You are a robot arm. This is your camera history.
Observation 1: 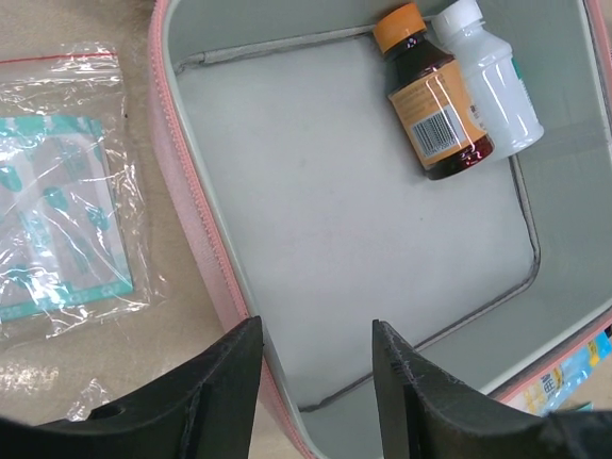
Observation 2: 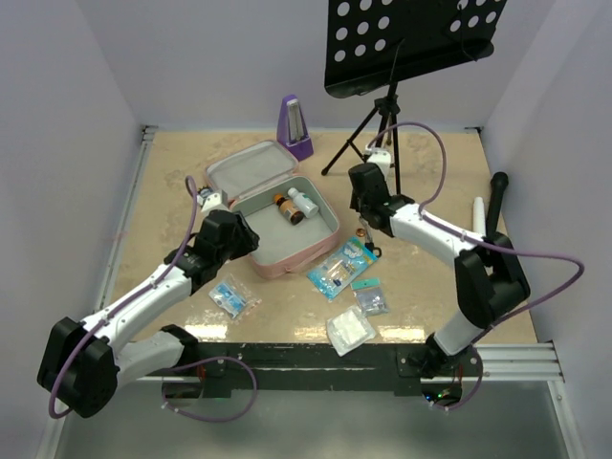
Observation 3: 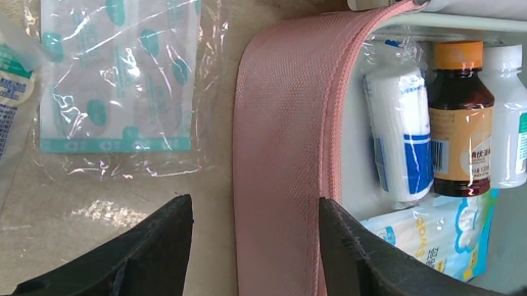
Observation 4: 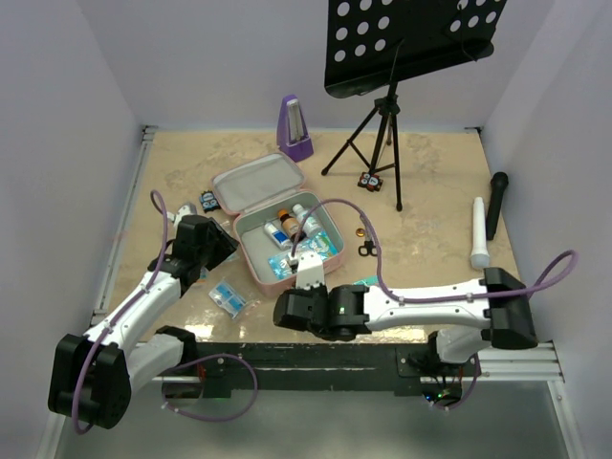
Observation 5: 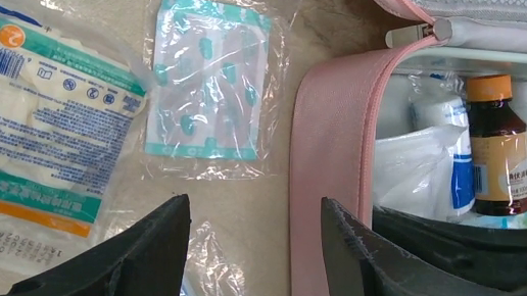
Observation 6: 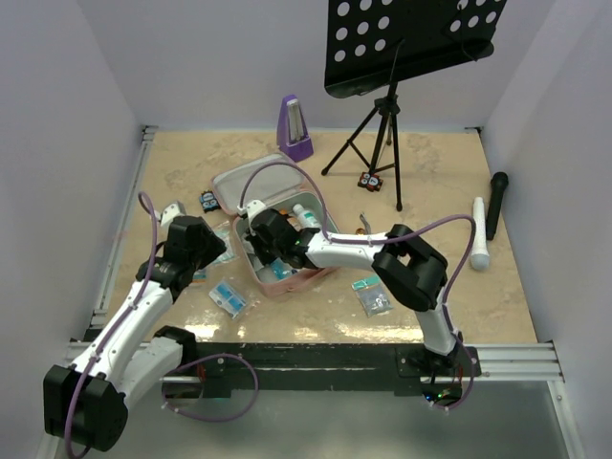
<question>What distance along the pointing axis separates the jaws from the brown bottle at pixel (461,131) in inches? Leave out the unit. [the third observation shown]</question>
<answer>3.5</answer>
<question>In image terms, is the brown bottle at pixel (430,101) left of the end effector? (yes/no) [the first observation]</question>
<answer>no</answer>
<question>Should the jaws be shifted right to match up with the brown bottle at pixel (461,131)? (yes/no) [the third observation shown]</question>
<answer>yes</answer>
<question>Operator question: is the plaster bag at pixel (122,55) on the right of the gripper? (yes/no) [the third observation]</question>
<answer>no</answer>
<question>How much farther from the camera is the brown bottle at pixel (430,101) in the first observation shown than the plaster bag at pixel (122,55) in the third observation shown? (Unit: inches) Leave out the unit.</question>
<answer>2.8</answer>
